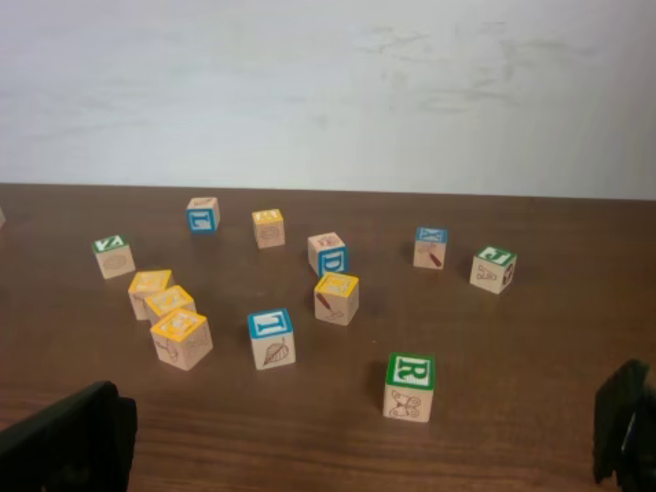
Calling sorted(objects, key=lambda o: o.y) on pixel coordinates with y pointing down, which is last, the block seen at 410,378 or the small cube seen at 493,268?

the block

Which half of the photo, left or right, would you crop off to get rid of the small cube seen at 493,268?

right

